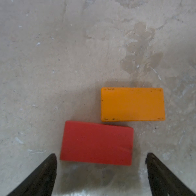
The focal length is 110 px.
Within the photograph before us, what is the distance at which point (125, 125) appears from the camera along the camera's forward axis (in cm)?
10.9

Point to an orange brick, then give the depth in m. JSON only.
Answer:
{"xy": [132, 103], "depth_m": 0.097}

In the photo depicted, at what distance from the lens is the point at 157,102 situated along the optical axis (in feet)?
0.324

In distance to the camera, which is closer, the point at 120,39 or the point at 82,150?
the point at 82,150

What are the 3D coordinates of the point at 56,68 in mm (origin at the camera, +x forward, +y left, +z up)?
(115, 43, 29)

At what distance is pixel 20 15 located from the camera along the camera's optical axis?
12.1 centimetres

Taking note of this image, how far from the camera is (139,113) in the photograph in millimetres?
97

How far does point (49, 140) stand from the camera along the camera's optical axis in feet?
0.350

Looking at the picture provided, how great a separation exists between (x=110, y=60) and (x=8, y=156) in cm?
13.1

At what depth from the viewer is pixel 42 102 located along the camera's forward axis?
0.363 feet

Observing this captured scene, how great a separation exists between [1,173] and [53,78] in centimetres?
9.4

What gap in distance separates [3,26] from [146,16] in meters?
0.156

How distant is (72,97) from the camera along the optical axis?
4.40 inches

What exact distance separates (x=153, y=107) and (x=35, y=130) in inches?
4.43

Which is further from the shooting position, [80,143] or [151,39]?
[151,39]

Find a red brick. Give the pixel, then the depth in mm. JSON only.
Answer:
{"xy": [96, 143], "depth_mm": 94}

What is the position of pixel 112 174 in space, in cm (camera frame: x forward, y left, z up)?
(10.5, -1.4, -6.8)

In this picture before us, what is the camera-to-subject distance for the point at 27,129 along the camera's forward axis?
0.107m
